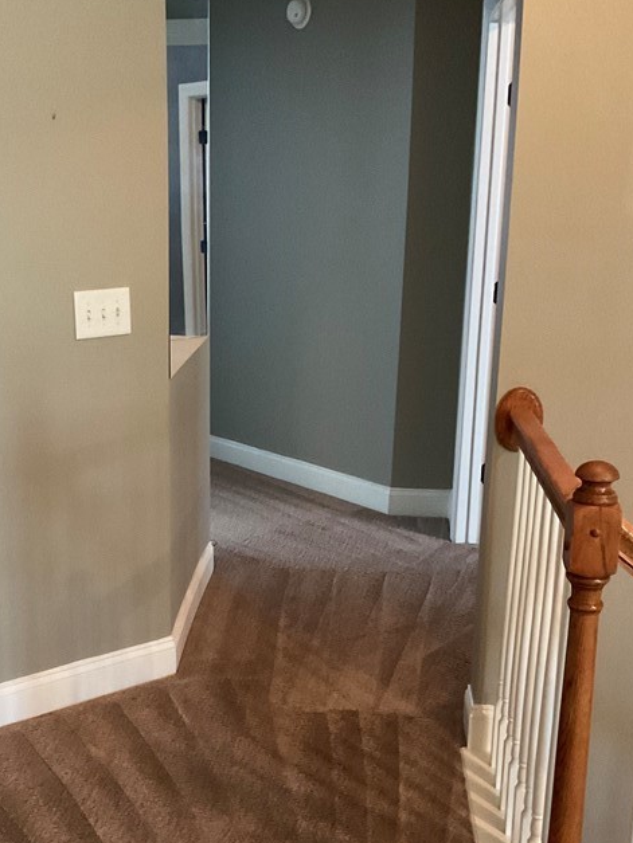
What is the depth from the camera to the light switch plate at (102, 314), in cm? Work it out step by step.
Edge pixels: (74, 314), (131, 314)
Real span across the line of sight: about 15.6 cm
Span in pixels = 131 - 74 = 57 px
Focal length: about 1150 px
Depth = focal length * real span / span in pixels = 1150 * 15.6 / 57 = 314.7 cm
